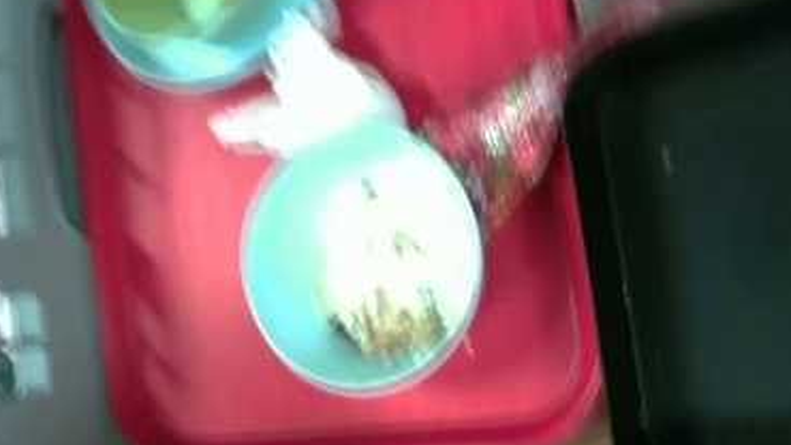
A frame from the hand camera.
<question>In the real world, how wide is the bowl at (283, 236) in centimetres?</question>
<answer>11.6 centimeters</answer>
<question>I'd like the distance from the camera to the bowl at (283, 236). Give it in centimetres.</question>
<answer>35.2 centimeters</answer>
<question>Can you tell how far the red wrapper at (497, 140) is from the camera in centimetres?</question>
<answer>31.3 centimeters</answer>
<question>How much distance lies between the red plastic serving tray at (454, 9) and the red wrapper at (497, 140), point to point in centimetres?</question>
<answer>7.5 centimeters</answer>
